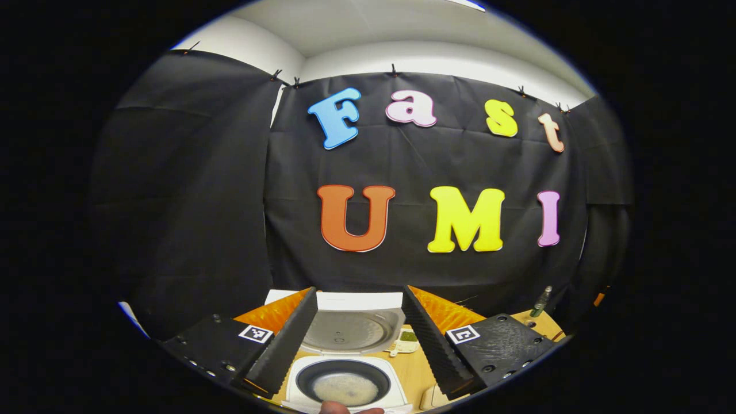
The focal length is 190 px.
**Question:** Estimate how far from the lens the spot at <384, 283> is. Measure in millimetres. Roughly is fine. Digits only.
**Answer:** 630

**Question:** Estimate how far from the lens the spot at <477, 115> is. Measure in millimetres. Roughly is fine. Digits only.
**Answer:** 582

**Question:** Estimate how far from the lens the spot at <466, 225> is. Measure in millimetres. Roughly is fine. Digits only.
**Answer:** 606

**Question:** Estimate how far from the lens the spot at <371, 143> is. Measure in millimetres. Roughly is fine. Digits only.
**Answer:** 667

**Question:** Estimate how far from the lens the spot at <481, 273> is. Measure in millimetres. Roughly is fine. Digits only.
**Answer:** 580

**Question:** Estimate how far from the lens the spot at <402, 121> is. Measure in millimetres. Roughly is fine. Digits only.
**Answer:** 644

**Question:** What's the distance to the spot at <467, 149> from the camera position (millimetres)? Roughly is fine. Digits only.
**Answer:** 603

